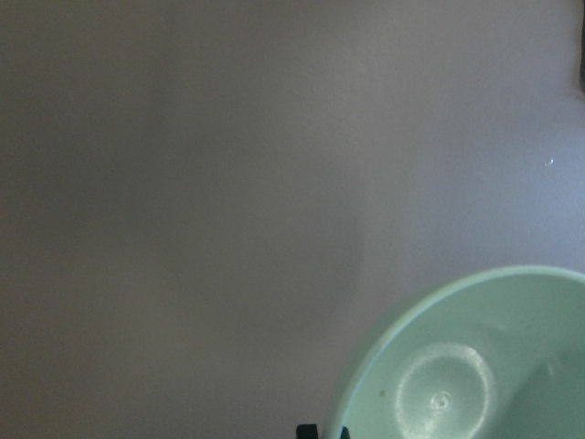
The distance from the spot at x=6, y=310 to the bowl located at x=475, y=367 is 0.240 m.
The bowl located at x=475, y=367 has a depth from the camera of 0.204 m.
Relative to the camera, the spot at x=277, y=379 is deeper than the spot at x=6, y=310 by 0.045 m.
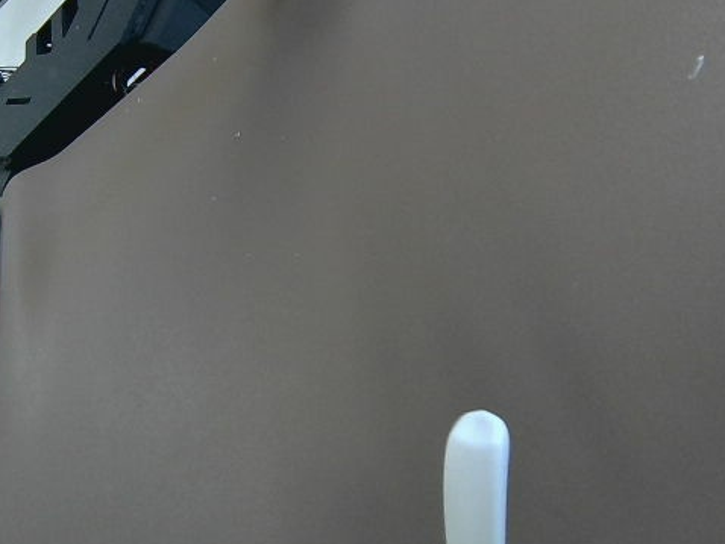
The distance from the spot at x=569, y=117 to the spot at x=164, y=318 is 0.254 m.
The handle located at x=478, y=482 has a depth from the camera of 0.195 m.
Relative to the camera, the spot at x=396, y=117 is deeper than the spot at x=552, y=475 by 0.108 m.
